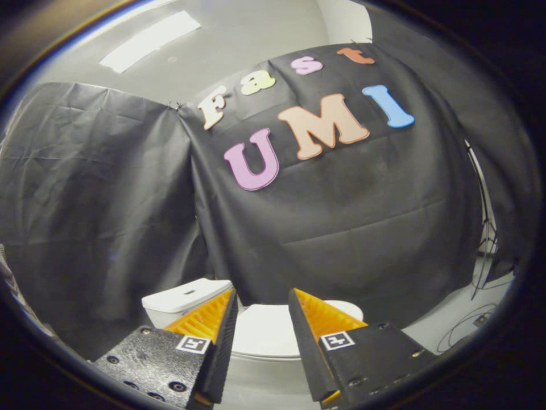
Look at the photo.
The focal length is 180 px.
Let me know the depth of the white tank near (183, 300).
45.4 cm
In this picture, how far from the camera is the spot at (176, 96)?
124.2 cm
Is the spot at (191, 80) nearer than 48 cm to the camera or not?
no
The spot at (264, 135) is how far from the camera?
88.6 cm
